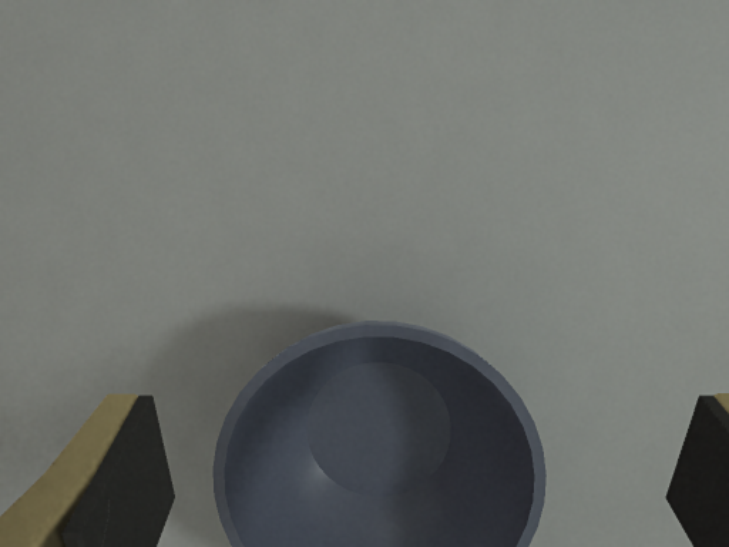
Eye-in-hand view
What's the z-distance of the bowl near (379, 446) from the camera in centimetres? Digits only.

18.0

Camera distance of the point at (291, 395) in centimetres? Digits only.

17.1

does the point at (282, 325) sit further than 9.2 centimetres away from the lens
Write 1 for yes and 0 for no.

1

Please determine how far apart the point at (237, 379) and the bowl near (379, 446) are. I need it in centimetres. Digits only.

5.0

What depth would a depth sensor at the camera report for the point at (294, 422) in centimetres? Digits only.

17.6

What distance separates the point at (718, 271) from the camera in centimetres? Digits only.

17.1

